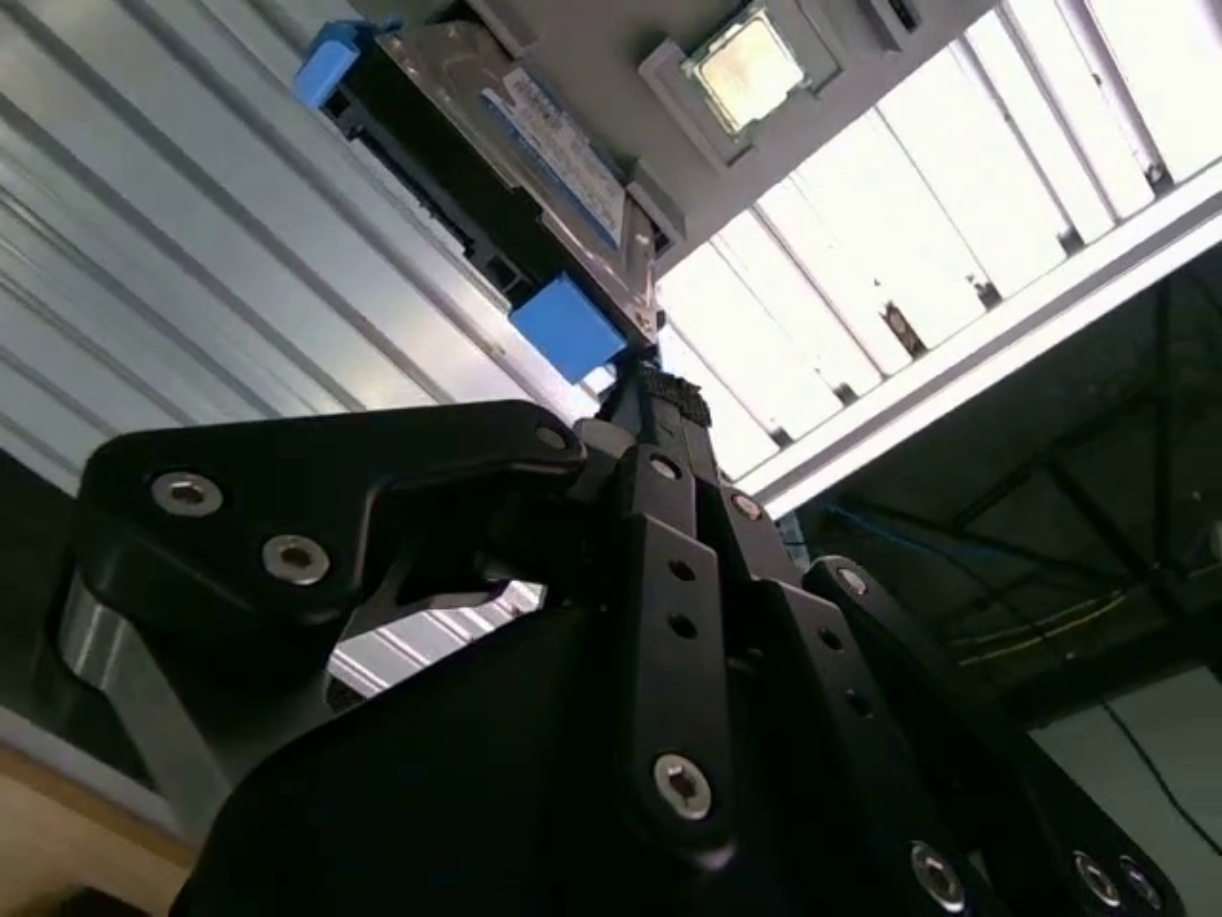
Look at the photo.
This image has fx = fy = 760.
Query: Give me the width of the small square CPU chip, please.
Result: I'd estimate 0.033 m.
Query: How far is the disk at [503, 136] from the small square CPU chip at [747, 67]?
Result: Around 0.136 m.
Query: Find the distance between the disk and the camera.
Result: Estimated at 0.203 m.
